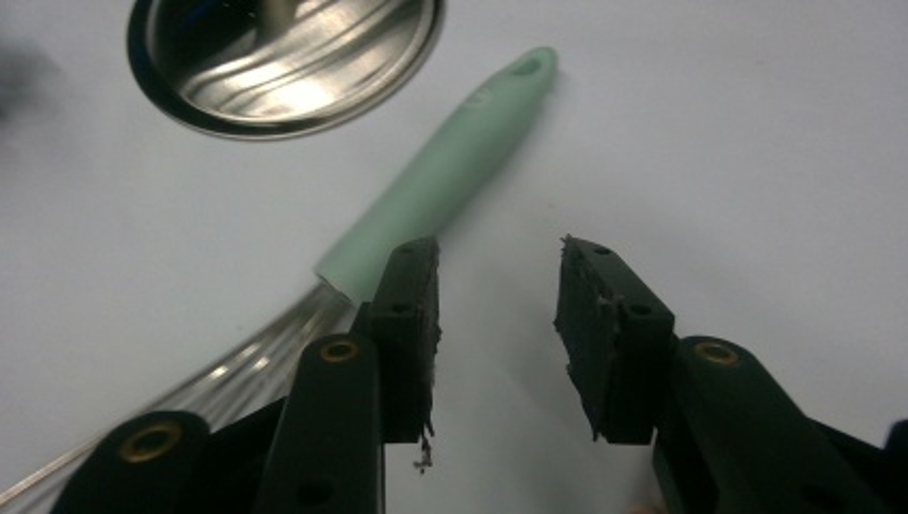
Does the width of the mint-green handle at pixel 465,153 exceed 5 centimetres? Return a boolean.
False
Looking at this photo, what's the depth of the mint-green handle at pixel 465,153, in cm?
17.0 centimetres.
